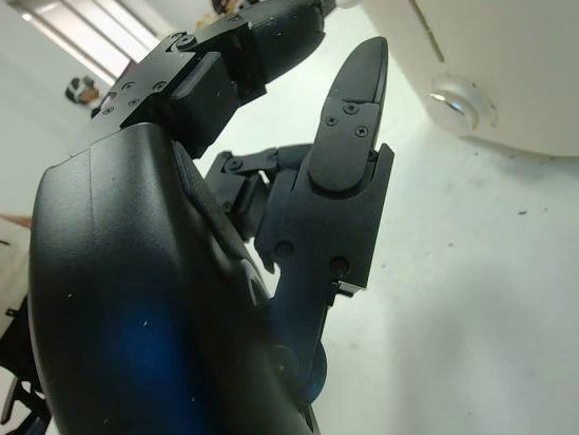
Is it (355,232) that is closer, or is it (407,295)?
(355,232)

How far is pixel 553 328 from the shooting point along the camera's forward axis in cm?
14.4

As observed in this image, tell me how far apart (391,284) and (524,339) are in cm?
7.4

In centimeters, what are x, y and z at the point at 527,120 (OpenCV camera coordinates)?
(11.7, -4.8, 15.8)

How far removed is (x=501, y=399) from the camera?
14.3cm

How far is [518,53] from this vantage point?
131 millimetres

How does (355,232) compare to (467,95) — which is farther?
(467,95)

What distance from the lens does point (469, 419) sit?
5.80 inches

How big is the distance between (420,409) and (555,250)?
4.01 inches

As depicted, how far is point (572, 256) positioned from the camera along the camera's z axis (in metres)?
0.15

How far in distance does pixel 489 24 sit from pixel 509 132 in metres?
0.07

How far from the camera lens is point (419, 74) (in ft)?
0.59

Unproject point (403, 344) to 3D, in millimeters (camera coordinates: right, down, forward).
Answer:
(65, 72, 185)

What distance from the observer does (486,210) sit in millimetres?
193

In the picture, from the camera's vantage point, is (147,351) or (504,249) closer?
(147,351)

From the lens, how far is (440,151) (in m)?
0.24

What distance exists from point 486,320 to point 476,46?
0.425 feet

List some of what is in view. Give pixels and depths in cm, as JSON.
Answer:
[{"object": "small round knob", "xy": [455, 102], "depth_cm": 16.5}]
